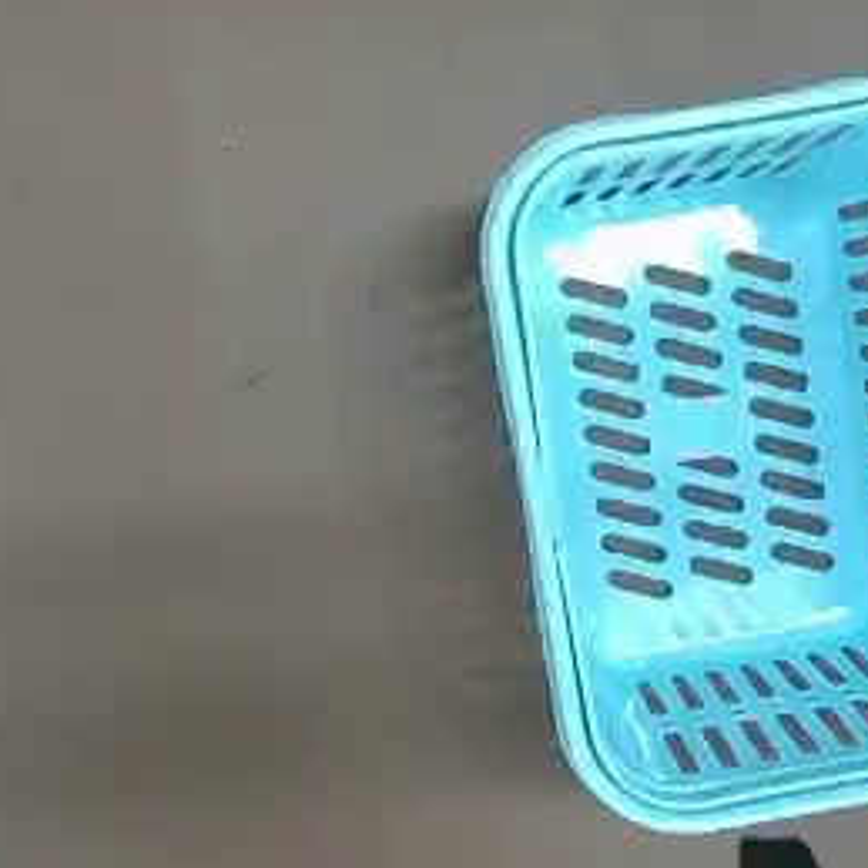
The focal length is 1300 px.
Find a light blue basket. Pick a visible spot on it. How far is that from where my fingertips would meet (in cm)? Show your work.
Where the fingertips would meet: at (368, 852), depth ≈ 15.6 cm
Light blue basket: at (759, 299), depth ≈ 63.4 cm
Forward = object depth - fingertip depth = 63.4 - 15.6 = 47.8 cm
Right of the fingertips ≈ 16.4 cm
Down from the fingertips ≈ -10.2 cm
Straight-line distance = sqrt(forward^2 + right^2 + down^2) = sqrt(47.8^2 + 16.4^2 + (-10.2)^2) = 51.6 cm
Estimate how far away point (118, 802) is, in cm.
64.5
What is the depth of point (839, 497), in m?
0.640
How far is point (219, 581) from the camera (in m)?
0.641
